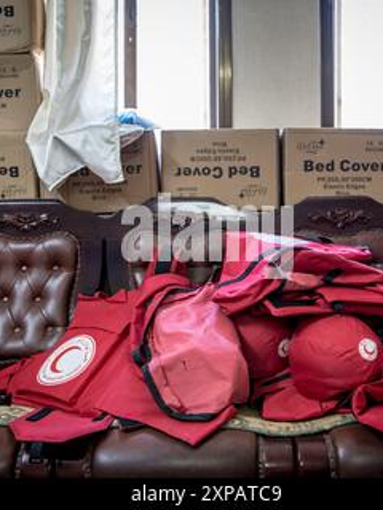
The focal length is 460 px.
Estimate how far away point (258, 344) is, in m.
1.142
